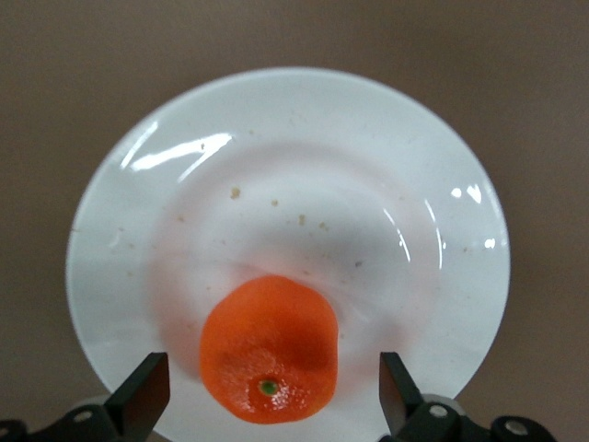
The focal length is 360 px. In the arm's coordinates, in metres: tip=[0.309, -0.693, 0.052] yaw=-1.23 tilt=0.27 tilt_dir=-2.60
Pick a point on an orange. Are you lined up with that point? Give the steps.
Orange: at (269, 348)
Where the gripper would land: (275, 359)
Error right in the picture ≈ -0.002 m
Error up in the picture ≈ 0.011 m
Picture right, in the arm's axes = (cos(yaw), sin(yaw)) = (cos(-1.23), sin(-1.23)) = (0.334, -0.942)
Picture up, in the arm's axes = (-sin(yaw), cos(yaw)) = (0.942, 0.334)
Move = error right × picture right + error up × picture up = -0.002 × (0.334, -0.942) + 0.011 × (0.942, 0.334) = (0.010, 0.006) m
Target = tip + move = (0.309, -0.693) + (0.010, 0.006) = (0.319, -0.687) m
Length of the move = √(0.010² + 0.006²) = 0.012 m
Lined up (within 0.02 m)? 0.012 < 0.02, so yes
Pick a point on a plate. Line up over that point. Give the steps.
Plate: at (294, 166)
Where the gripper would land: (275, 359)
Error right in the picture ≈ 0.013 m
Error up in the picture ≈ 0.081 m
Picture right, in the arm's axes = (cos(yaw), sin(yaw)) = (cos(-1.23), sin(-1.23)) = (0.334, -0.942)
Picture up, in the arm's axes = (-sin(yaw), cos(yaw)) = (0.942, 0.334)
Move = error right × picture right + error up × picture up = 0.013 × (0.334, -0.942) + 0.081 × (0.942, 0.334) = (0.081, 0.015) m
Target = tip + move = (0.309, -0.693) + (0.081, 0.015) = (0.390, -0.678) m
Length of the move = √(0.081² + 0.015²) = 0.082 m
Already lined up (within 0.02 m)? 0.082 ≥ 0.02, so no
